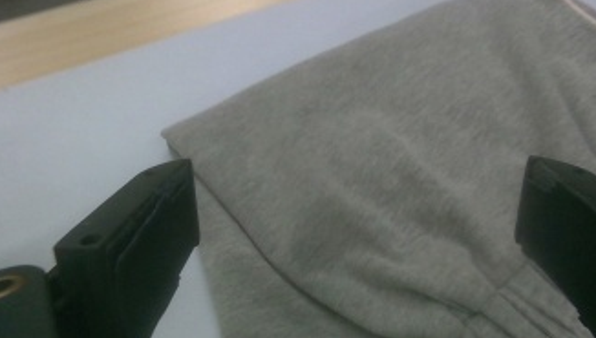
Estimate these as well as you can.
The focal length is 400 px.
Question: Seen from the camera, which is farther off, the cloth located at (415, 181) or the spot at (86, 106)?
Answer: the spot at (86, 106)

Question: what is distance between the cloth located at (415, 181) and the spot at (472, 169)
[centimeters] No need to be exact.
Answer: Around 3 cm.

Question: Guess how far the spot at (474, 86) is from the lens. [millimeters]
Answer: Close to 179 mm.

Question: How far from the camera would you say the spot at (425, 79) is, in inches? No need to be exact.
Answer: It's about 7 in away.

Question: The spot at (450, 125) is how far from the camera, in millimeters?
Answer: 171 mm from the camera.

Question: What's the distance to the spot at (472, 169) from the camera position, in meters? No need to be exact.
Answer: Looks like 0.16 m.

